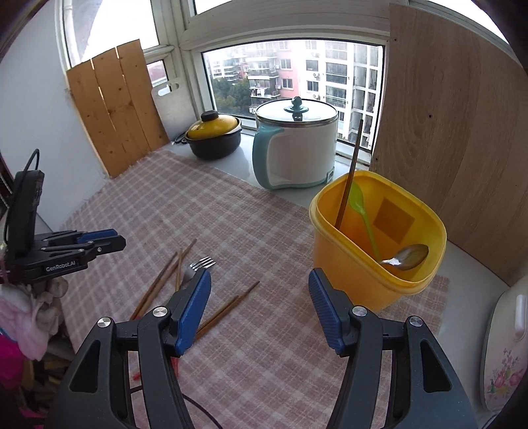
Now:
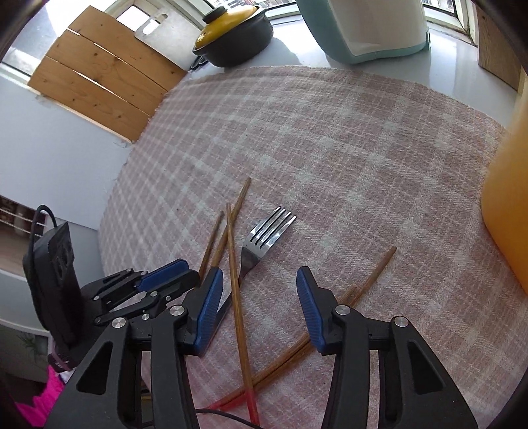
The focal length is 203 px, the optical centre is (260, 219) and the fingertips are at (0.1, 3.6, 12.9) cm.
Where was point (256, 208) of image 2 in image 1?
[196, 254]
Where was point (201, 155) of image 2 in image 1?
[168, 216]
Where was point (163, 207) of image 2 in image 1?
[133, 239]
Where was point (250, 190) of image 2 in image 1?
[195, 245]
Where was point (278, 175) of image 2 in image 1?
[211, 241]
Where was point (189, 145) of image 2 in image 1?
[161, 205]
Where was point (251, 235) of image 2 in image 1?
[190, 267]
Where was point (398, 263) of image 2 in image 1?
[260, 289]
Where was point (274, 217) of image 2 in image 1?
[204, 260]
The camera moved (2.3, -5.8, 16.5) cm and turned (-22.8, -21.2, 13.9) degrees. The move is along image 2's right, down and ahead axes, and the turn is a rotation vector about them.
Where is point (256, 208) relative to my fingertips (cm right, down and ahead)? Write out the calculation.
Match in image 1: (196, 254)
Lens distortion: too large to triangulate
Depth ≈ 18.6 cm
Right of the camera = (x - centre x) × depth / focal length = (256 - 260) × 18.6 / 203 = -0.4 cm
Down from the camera = (y - centre y) × depth / focal length = (208 - 219) × 18.6 / 203 = -1.0 cm
From the fingertips = (right, down, depth) - fingertips = (-0.4, -1.0, 18.6) - (0.1, 3.6, 12.9) = (-0.5, -4.6, 5.7) cm
Between the fingers? no
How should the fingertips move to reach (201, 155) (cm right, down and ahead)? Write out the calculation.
Match in image 1: (168, 216)
Lens distortion: too large to triangulate
Depth ≈ 26.0 cm
Right of the camera ≈ -8.1 cm
Down from the camera ≈ -8.7 cm
From the fingertips = (right, down, depth) - fingertips = (-8.1, -8.7, 26.0) - (0.1, 3.6, 12.9) = (-8.2, -12.3, 13.1) cm
Between the fingers? no
